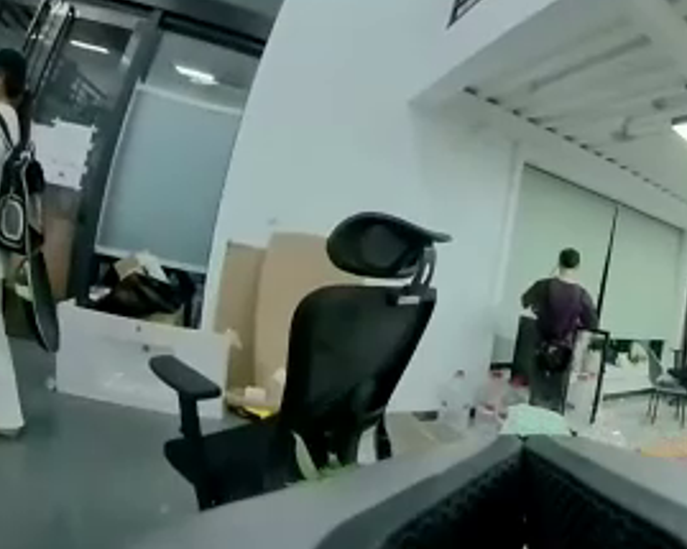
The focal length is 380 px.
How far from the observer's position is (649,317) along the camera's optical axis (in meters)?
3.995

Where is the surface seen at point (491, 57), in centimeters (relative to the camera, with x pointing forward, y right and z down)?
(194.8, 76.7, -128.0)

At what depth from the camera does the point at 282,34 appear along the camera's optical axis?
8.903 ft

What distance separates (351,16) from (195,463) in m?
3.033

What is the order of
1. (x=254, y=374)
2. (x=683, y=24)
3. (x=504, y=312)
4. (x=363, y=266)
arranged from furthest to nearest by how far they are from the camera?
(x=504, y=312), (x=254, y=374), (x=683, y=24), (x=363, y=266)

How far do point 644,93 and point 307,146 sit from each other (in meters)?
2.475

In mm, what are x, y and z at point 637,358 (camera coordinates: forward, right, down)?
(3980, 3686, 1209)

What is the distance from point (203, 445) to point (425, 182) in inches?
101.07

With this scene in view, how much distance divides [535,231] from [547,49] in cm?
191.5

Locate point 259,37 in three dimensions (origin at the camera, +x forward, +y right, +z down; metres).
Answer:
(2.923, -0.773, -1.800)

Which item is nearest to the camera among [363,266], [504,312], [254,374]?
[363,266]

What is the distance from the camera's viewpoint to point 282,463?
0.895 meters

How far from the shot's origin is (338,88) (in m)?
2.831

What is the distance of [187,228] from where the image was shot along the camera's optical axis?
9.914ft

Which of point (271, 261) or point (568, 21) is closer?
point (568, 21)

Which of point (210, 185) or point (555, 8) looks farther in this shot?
point (210, 185)

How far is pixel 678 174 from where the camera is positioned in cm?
300.0

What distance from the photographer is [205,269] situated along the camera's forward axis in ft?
10.033

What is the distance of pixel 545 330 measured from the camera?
2965 mm

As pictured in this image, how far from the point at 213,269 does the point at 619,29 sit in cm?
297.5

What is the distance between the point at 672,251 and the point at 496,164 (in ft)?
10.781

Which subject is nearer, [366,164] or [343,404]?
[343,404]

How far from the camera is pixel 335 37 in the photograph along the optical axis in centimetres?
277.5
